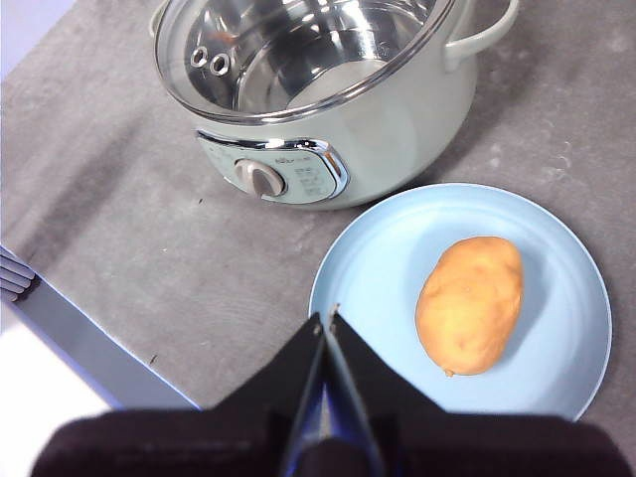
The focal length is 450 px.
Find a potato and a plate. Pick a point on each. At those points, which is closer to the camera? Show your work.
Potato: pixel (469, 303), depth ≈ 27.2 cm
Plate: pixel (374, 270), depth ≈ 36.0 cm
Comparison: 27.2 < 36.0
Closer: potato
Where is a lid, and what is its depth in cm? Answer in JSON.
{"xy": [250, 62], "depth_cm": 41.6}
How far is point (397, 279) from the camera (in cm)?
35.1
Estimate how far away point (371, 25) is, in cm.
42.5
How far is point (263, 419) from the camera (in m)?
0.056
